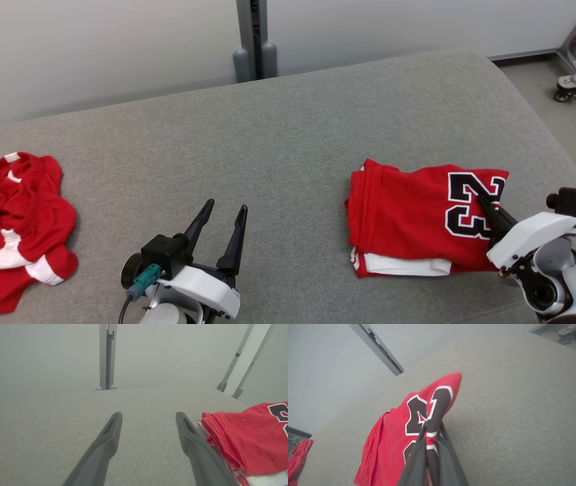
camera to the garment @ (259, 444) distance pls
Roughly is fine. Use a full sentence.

The garment @ (259, 444) has a depth from the camera of 22 cm.

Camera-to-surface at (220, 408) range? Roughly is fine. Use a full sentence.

From the viewpoint of this photo, the surface at (220, 408) is 42 cm away.

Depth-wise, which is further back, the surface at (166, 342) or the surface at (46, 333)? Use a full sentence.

Between the surface at (166, 342) and the surface at (46, 333), the one lying at greater depth is the surface at (166, 342).

